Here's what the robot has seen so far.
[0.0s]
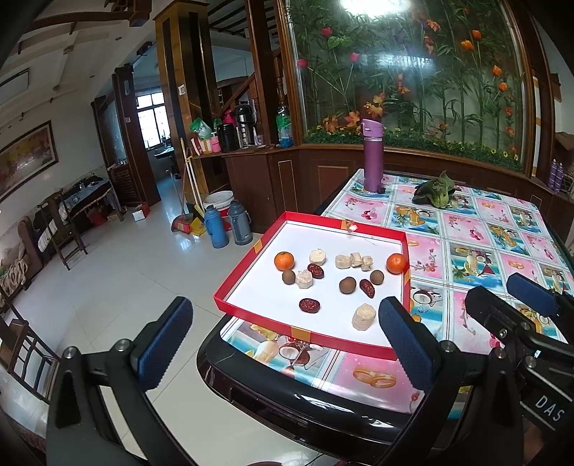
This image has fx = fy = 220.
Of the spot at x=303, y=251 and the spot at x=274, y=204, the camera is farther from the spot at x=274, y=204.
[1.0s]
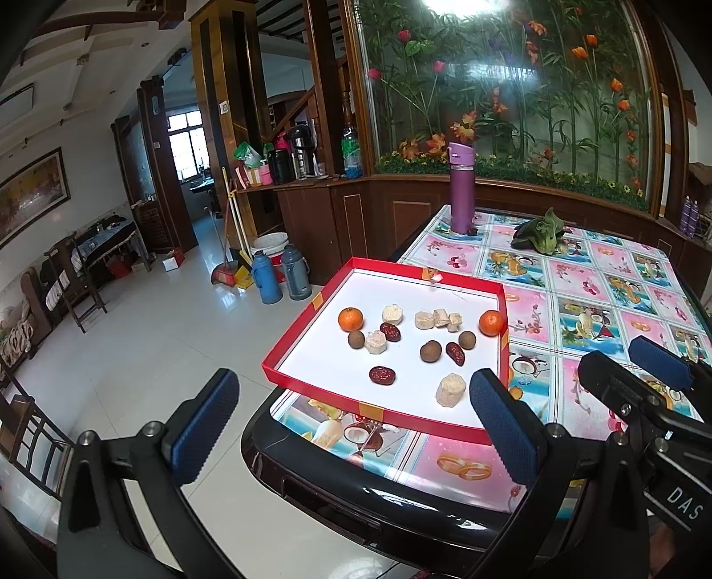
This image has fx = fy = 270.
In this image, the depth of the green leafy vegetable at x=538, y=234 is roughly 47 centimeters.
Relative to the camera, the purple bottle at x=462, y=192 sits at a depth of 56 centimeters.
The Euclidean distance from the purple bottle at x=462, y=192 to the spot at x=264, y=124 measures 190 centimeters.
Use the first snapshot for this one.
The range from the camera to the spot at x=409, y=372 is 7 centimeters.
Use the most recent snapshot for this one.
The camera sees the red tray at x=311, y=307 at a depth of 37 centimeters.
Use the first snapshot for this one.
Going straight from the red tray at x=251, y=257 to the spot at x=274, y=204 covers 133 centimeters.
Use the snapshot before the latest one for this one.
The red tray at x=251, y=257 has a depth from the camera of 37 centimeters.
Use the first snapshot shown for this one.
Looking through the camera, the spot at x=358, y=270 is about 34 centimeters away.
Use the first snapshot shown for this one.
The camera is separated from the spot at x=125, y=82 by 204 centimeters.
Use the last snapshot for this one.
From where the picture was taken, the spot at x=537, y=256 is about 48 centimeters away.
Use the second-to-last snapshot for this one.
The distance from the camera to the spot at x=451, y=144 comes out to 102 centimeters.
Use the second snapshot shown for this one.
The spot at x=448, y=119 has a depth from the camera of 115 centimeters.
